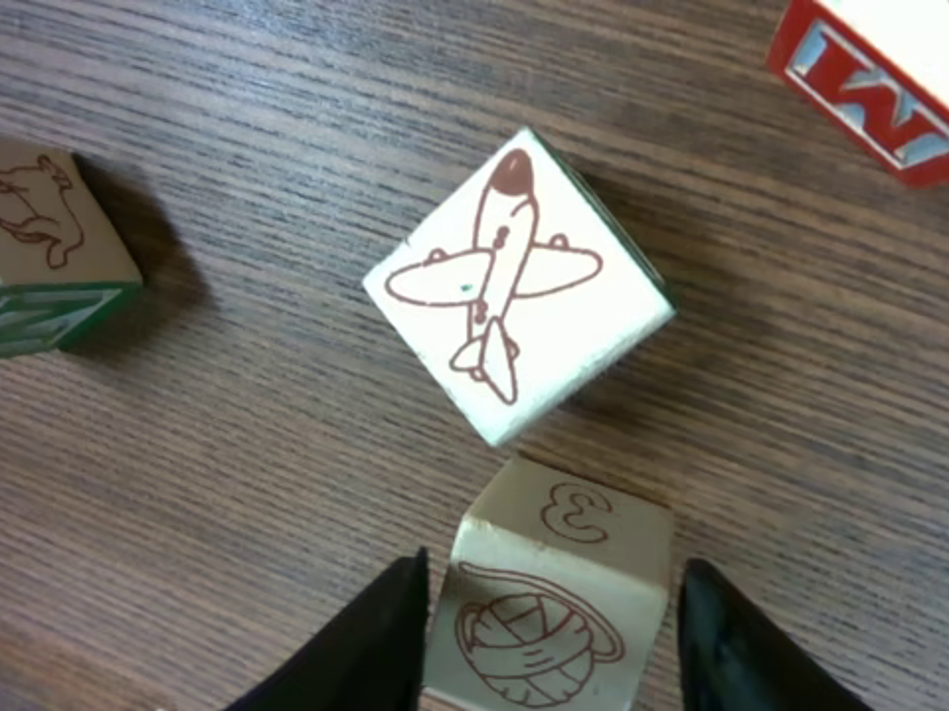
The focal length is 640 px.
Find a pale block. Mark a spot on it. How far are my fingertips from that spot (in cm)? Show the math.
Where the fingertips would meet: pixel (552, 588), depth: about 9.5 cm
Pale block: pixel (552, 603), depth: about 8.6 cm
Forward = object depth - fingertip depth = 8.6 - 9.5 = -0.9 cm
Right of the fingertips: about 0.0 cm
Down from the fingertips: about -0.1 cm
Total distance = sqrt(forward^2 + right^2 + down^2) = sqrt((-0.9)^2 + 0.0^2 + (-0.1)^2) = 0.9 cm
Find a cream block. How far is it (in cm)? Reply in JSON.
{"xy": [30, 265], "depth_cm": 10.4}
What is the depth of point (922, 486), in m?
0.105
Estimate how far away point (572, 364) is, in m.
0.083
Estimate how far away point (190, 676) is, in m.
0.139
